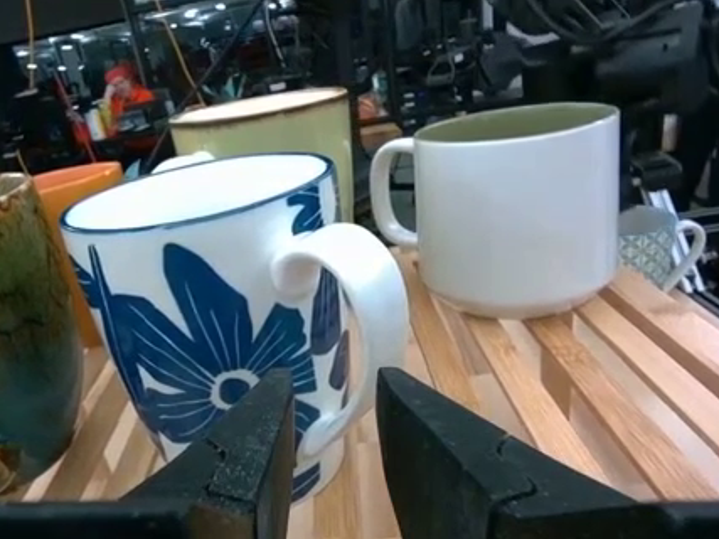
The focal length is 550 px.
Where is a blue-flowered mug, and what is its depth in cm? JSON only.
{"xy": [202, 243], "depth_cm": 13.6}
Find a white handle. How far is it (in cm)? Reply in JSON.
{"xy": [340, 250], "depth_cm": 13.0}
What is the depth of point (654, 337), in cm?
24.3
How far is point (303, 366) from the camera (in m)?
0.159
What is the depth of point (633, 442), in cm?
18.9
